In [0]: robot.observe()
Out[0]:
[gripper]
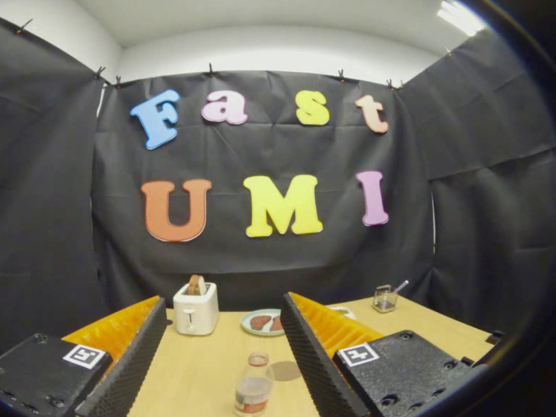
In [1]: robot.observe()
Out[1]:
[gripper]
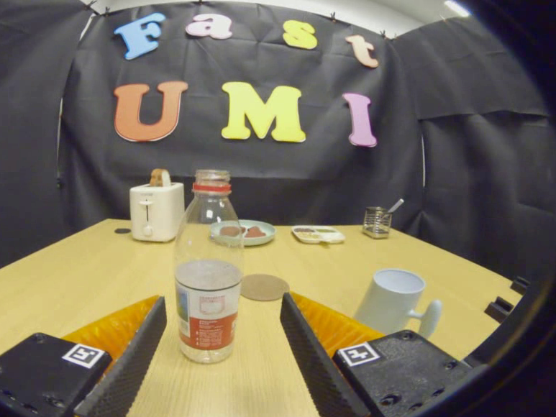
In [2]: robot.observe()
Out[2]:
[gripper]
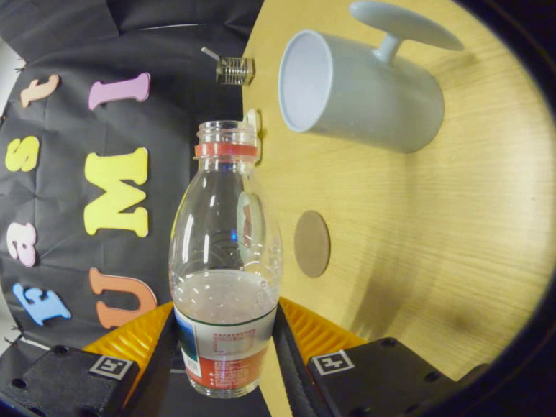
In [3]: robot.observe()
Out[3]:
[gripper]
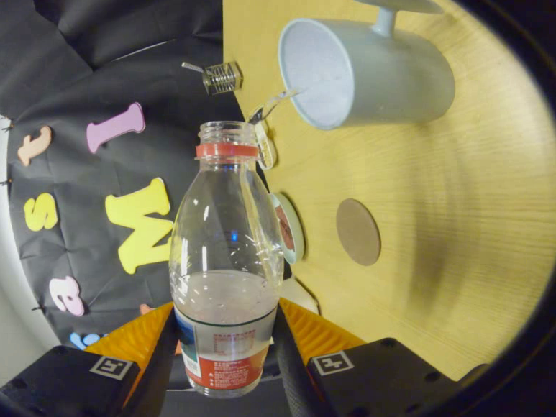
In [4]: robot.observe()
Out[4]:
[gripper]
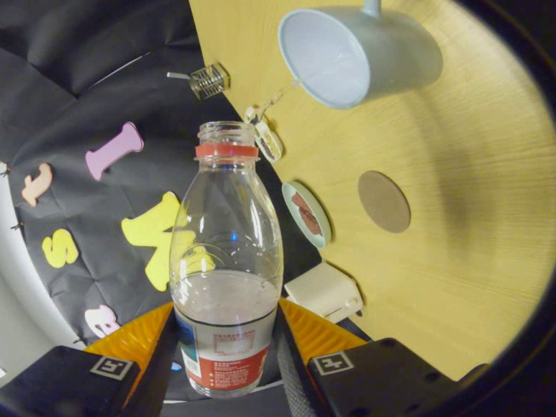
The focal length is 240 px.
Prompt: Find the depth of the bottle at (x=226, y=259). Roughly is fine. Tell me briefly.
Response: Approximately 95 mm.

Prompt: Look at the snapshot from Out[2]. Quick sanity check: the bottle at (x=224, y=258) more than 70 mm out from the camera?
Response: Yes.

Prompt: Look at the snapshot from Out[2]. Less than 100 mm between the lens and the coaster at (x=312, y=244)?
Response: No.

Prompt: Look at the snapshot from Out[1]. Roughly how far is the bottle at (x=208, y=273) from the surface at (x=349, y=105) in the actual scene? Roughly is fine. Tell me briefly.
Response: The distance is about 1104 mm.

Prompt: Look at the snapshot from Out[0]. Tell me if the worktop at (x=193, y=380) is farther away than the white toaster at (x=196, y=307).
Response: No.

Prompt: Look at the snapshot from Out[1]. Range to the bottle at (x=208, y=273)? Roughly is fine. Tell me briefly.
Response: I'd estimate 177 mm.

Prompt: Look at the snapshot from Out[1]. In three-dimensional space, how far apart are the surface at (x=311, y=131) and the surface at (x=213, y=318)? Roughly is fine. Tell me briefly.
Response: roughly 919 mm

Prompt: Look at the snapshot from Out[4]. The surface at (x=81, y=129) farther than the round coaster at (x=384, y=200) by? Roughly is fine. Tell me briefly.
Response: Looks like 448 mm.

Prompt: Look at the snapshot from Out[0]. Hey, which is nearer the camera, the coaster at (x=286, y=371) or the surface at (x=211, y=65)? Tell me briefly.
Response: The coaster at (x=286, y=371) is closer.

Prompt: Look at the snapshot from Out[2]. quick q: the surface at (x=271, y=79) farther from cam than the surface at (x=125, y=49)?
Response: No.

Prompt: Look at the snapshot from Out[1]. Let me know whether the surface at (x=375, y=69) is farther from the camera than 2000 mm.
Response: No.

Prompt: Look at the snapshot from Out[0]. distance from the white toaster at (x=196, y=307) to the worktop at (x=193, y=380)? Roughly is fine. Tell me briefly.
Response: Somewhere around 278 mm.

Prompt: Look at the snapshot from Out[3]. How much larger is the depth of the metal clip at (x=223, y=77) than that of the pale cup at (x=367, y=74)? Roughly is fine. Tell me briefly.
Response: by 455 mm

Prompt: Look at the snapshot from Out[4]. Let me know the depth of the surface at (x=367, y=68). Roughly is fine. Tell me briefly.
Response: The surface at (x=367, y=68) sits about 79 mm away.

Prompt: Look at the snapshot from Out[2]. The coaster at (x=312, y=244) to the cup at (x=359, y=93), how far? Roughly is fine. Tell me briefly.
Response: The distance is about 245 mm.

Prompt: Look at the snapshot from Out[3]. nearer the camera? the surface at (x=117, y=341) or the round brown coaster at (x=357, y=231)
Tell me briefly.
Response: I'd say the surface at (x=117, y=341).

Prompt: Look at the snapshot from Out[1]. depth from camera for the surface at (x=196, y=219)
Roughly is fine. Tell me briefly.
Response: Approximately 182 mm.

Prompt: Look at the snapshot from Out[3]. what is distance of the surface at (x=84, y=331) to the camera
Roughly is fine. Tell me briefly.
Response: Looks like 720 mm.

